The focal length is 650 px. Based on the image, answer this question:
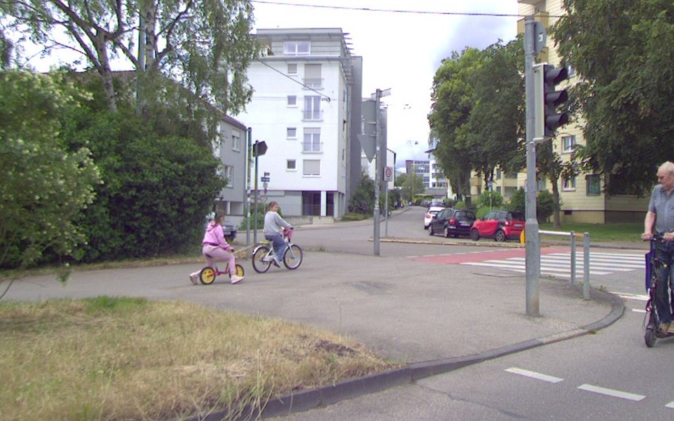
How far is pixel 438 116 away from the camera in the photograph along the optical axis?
212ft

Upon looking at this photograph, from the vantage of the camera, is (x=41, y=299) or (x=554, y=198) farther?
(x=554, y=198)

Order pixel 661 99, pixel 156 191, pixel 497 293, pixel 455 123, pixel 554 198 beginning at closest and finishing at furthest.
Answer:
1. pixel 497 293
2. pixel 156 191
3. pixel 661 99
4. pixel 554 198
5. pixel 455 123

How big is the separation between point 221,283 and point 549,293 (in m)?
5.13

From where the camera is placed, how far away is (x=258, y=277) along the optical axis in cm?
1153

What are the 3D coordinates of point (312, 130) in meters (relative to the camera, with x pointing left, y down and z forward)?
(2.34, -7.07, 59.47)

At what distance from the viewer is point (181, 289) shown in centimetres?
1015

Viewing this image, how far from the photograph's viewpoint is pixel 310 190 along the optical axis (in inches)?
2542

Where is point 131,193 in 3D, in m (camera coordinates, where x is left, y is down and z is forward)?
(4.63, -0.36, 14.57)

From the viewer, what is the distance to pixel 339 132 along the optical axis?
2363 inches

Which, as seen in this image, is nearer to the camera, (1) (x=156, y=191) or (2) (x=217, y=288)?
(2) (x=217, y=288)

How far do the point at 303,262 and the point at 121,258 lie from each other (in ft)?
14.0

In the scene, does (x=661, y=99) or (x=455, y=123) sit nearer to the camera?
(x=661, y=99)

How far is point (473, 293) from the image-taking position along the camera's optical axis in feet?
31.5

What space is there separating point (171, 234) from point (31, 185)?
8.71 meters

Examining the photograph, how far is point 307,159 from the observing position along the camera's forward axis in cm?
5947

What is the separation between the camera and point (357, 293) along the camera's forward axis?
31.2 ft

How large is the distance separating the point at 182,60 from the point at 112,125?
4.15m

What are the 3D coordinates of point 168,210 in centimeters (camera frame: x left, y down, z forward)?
(389, 0, 1496)

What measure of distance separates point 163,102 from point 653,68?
71.0 ft

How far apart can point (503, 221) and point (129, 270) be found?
2189 centimetres

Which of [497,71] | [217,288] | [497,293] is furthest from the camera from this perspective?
[497,71]

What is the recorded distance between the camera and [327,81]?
59305 millimetres
